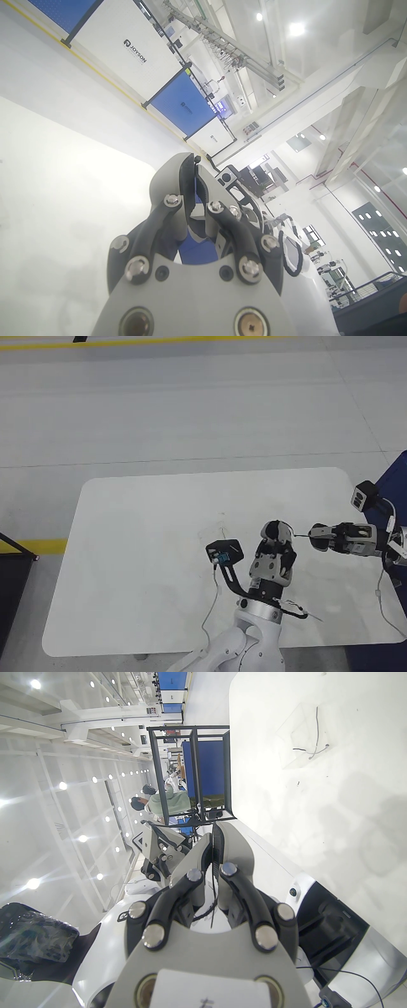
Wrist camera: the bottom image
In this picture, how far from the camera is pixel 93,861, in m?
Around 4.410 meters.
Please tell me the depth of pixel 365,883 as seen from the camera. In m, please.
Around 0.245 meters.
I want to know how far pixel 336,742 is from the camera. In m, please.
Around 0.261 meters.
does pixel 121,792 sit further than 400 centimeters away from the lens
Yes.
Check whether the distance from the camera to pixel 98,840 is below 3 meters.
No.
